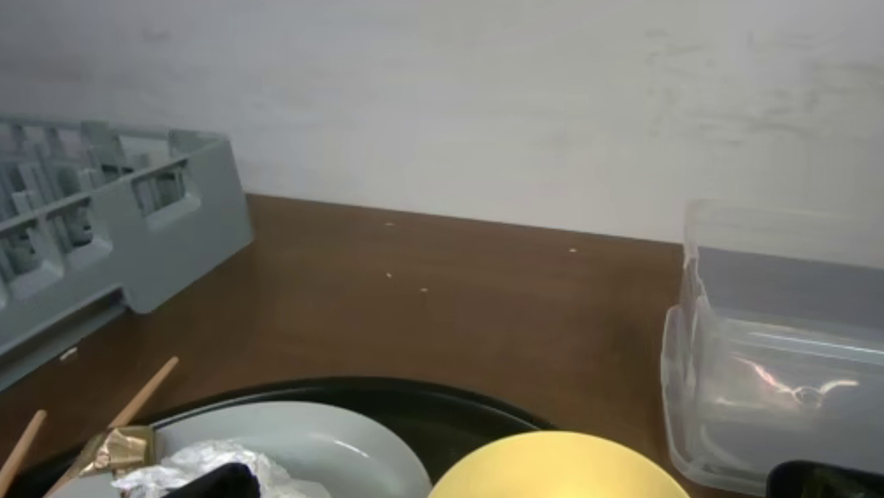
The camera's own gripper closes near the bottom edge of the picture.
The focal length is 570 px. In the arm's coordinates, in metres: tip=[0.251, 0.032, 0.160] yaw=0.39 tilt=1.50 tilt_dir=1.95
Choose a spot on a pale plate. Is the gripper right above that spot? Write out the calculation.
Pale plate: pixel (338, 449)
Spot straight below the gripper: below the picture
Error right in the picture ≈ -0.098 m
Error up in the picture ≈ 0.168 m
Picture right, in the arm's axes = (cos(yaw), sin(yaw)) = (cos(0.39), sin(0.39)) = (0.925, 0.380)
Picture up, in the arm's axes = (-sin(yaw), cos(yaw)) = (-0.380, 0.925)
Move = error right × picture right + error up × picture up = -0.098 × (0.925, 0.380) + 0.168 × (-0.380, 0.925) = (-0.154, 0.118) m
Goal = tip + move = (0.251, 0.032) + (-0.154, 0.118) = (0.097, 0.150) m
Length of the move = √((-0.154)² + 0.118²) = 0.194 m
Lined up (within 0.02 m)? 0.194 ≥ 0.02, so no
